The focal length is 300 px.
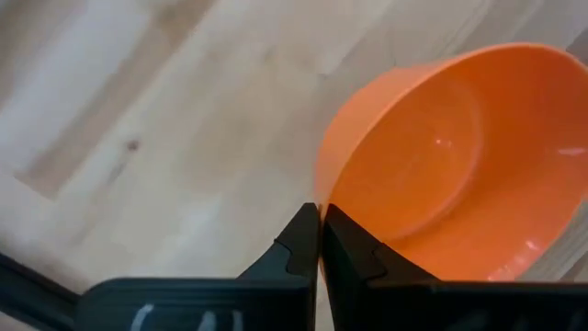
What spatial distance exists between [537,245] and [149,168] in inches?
9.11

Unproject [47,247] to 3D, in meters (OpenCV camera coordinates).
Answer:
(-0.176, 0.056, 0.208)

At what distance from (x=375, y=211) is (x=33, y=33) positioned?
9.01 inches

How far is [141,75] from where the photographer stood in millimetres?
196

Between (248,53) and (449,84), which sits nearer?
(449,84)

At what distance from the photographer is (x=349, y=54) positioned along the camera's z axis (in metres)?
0.217

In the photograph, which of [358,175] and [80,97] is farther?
[80,97]

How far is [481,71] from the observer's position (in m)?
0.124

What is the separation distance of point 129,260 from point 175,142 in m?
0.096

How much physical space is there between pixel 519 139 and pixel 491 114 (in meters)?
0.018

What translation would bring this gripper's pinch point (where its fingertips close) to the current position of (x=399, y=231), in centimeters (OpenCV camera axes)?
(4.4, 1.4, 4.6)

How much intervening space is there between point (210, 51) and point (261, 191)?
0.105m

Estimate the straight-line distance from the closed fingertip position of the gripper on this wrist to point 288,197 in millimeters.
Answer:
123

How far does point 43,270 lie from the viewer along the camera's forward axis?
21.0 cm

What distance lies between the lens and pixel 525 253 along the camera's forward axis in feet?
0.459

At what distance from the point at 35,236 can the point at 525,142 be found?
0.997 ft

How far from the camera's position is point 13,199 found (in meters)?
0.198

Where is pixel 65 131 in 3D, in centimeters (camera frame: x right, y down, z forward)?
(-15.3, -2.5, 19.5)

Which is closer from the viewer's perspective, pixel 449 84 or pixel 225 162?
pixel 449 84

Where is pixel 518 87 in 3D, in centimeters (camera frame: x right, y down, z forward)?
(9.4, -3.4, 12.5)

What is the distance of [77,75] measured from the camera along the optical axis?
7.47 inches

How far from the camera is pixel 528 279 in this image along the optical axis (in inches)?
11.65

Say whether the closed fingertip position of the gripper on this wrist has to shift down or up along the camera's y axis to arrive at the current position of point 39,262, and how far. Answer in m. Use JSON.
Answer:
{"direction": "down", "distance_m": 0.048}

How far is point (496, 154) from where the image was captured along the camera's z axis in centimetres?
14.8

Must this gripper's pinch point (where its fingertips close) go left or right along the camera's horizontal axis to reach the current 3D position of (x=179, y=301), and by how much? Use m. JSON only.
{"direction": "left", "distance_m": 0.024}
